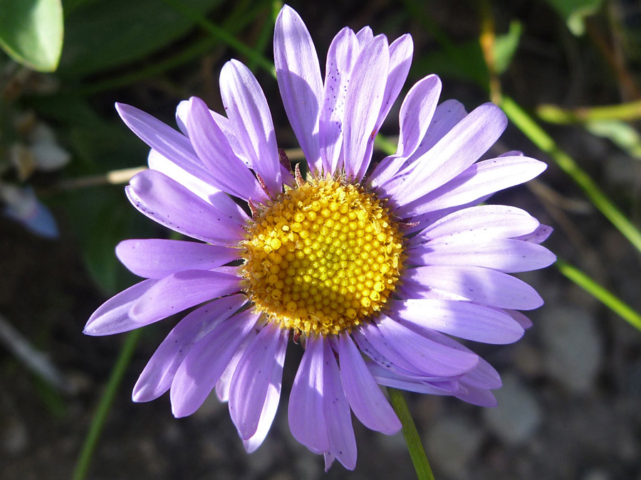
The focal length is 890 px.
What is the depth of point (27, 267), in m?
0.118
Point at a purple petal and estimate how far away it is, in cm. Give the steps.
Position in the image: (299, 82)
Edge pixels: (286, 5), (315, 173)
Size in pixels = √((315 - 286)² + (173 - 5)²) = 170 px
Actual size ≈ 1.5 cm
Depth = focal length × actual size / size in pixels = 890 × 1.5 / 170 = 7.9 cm
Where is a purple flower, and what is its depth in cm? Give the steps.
Position in the image: (327, 244)
Edge pixels: (85, 330), (544, 166)
Size in pixels = √((544 - 85)² + (330 - 166)²) = 487 px
Actual size ≈ 4.5 cm
Depth = focal length × actual size / size in pixels = 890 × 4.5 / 487 = 8.2 cm
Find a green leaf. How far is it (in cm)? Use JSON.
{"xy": [507, 46], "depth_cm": 10.8}
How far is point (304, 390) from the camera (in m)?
0.084
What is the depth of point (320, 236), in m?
0.086
